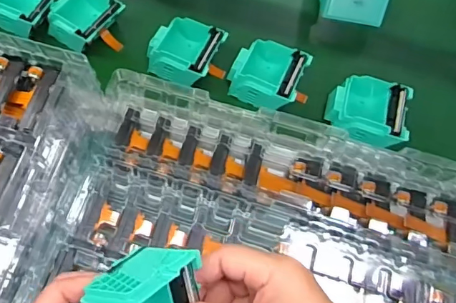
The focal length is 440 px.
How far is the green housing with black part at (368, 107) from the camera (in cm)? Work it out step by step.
Endpoints: (325, 111), (407, 111)
Real size ≈ 9.4 cm
Size in pixels = 407 − 325 = 82 px
Depth = focal length × real size ÷ size in pixels = 440 × 9.4 ÷ 82 = 50.4 cm
